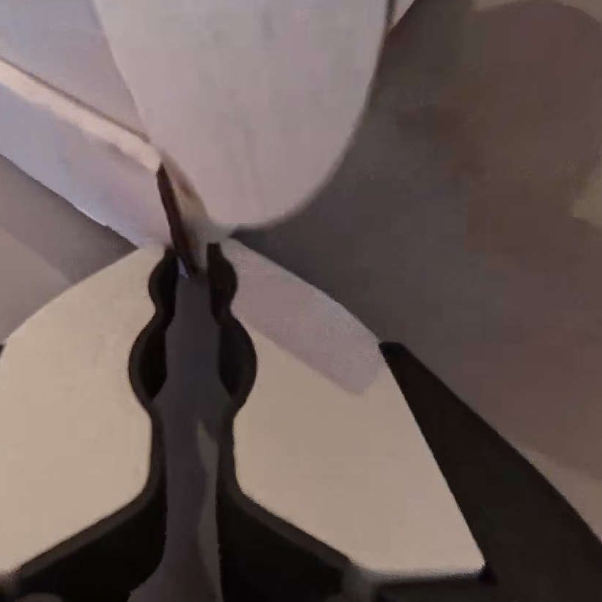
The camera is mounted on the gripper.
How far does the spot at [33, 237] lie from the point of view of this shot? Say it as you would aloud. Answer: One hundred sixty-five millimetres
From the camera, how far is the spot at [47, 127]? Say it as you would aloud. Answer: One hundred twenty millimetres
Find the distance between the spot at [181, 226] and the camera. Say it as you would aloud. Answer: One hundred thirty-one millimetres
Estimate, in the real 3D scene, the distance from the spot at [399, 579] to the spot at [33, 237]. Say it as you would aloud. Answer: One hundred forty-four millimetres
So how far away from us is the spot at [399, 579] in this picture? Say it as you would aloud. Answer: Sixty-five millimetres
distance the spot at [181, 226] and the spot at [47, 127]
Say it as you would aloud. Answer: Thirty-six millimetres
